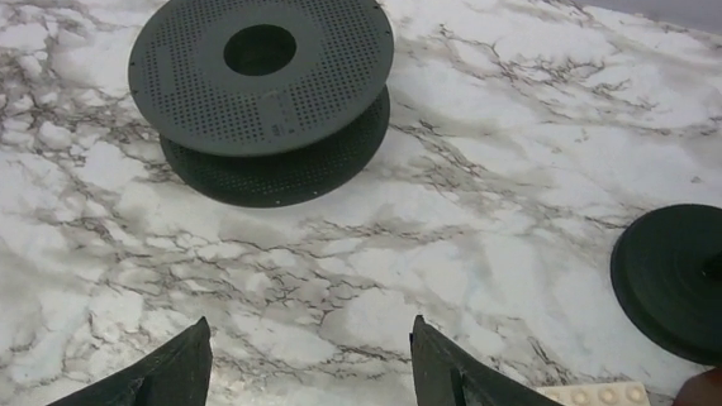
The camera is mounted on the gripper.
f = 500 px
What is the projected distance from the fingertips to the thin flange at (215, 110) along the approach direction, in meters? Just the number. 0.228
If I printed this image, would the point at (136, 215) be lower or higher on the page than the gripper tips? higher
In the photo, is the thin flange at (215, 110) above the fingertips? yes
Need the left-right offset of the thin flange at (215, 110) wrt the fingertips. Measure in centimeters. 7.2 left
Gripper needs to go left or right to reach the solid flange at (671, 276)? right
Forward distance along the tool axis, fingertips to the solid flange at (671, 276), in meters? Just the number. 0.124
